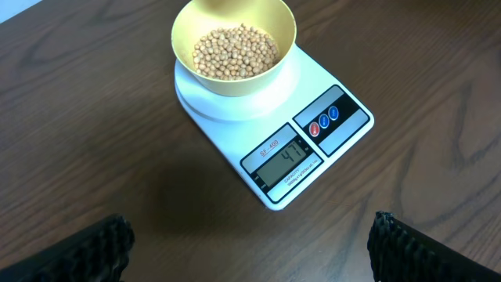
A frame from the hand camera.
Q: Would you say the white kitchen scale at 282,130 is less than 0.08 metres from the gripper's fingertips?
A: no
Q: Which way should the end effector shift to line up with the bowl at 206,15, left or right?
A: left
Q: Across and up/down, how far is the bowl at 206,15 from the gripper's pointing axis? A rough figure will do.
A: left by 5 centimetres and up by 7 centimetres
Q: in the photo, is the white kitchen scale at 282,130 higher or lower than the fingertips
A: higher
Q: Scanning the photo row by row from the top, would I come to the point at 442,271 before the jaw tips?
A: no
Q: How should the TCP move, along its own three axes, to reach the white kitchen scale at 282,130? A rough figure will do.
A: right by 3 centimetres, down by 3 centimetres and forward by 17 centimetres
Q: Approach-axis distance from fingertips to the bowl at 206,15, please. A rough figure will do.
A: 23 centimetres
